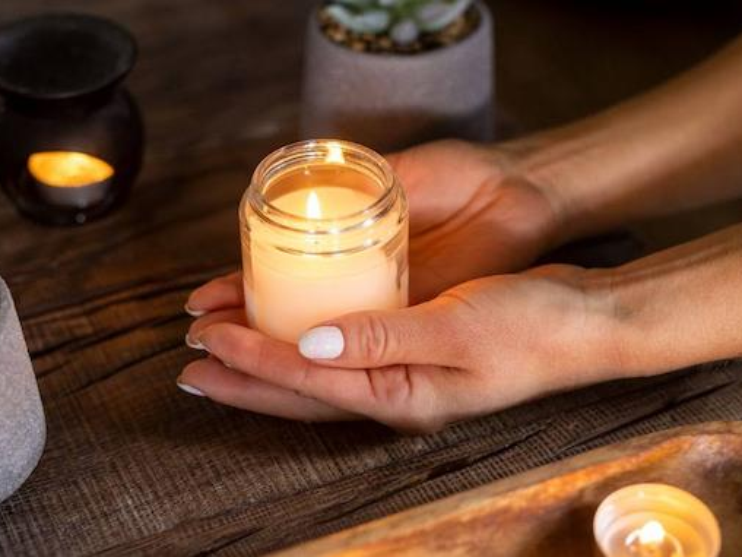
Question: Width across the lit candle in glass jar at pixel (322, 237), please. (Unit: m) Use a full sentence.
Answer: The breadth of the lit candle in glass jar at pixel (322, 237) is about 0.07 meters.

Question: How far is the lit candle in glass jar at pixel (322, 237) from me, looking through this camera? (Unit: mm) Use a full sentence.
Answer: Relative to the camera, the lit candle in glass jar at pixel (322, 237) sits at a depth of 774 millimeters.

